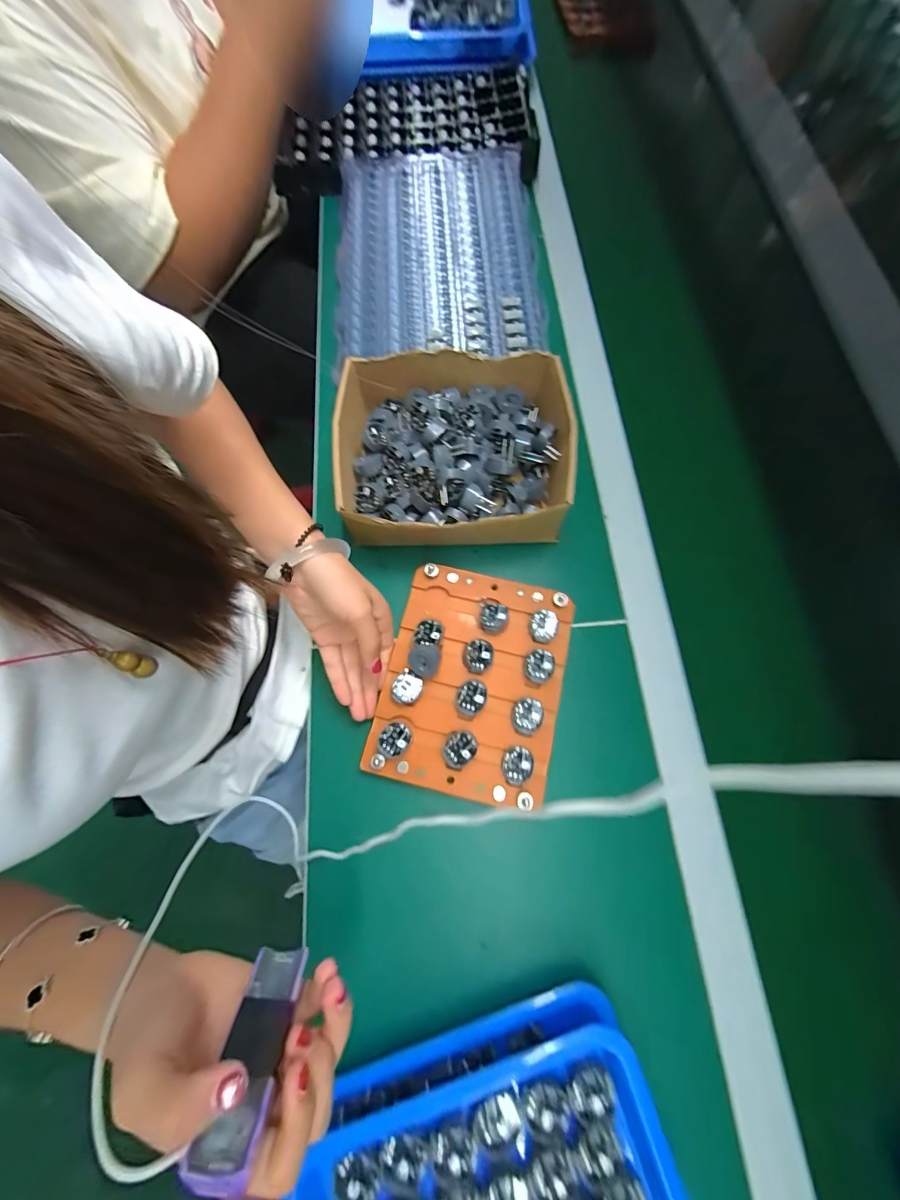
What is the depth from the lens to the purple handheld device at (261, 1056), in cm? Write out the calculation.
Edge pixels: (287, 950), (203, 1199)
Real size across the line of sight ≈ 12.7 cm
Apparent size = √((287 - 203)² + (1199 - 950)²) = 263 px
Focal length ≈ 420 px
Distance from the camera = focal length × real size / apparent size = 420 × 12.7 / 263 = 20.3 cm
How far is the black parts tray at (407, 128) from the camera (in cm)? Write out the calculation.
Edge pixels: (281, 138), (537, 126)
Real size across the line of sight ≈ 36.4 cm
Apparent size = √((537 - 281)² + (138 - 126)²) = 256 px
Distance from the camera = focal length × real size / apparent size = 420 × 36.4 / 256 = 59.7 cm
